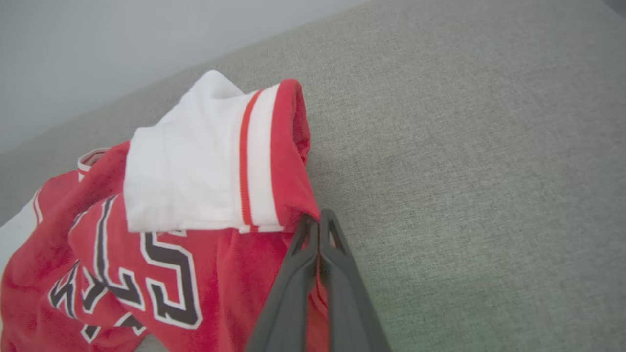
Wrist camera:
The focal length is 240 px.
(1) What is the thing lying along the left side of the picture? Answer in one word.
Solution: Jersey
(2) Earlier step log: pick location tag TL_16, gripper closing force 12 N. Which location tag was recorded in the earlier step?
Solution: TL_16
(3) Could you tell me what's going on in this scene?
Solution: A gripper's dark fingers are at the edge of a red and white piece of sportswear with black and white lettering. The fabric is crumpled and partly folded over, resting on a plain grey textured surface.
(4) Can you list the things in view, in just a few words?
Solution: A jersey, gripper fingers, a grey surface
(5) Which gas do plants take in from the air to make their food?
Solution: Carbon dioxide
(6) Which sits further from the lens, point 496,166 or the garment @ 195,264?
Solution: point 496,166
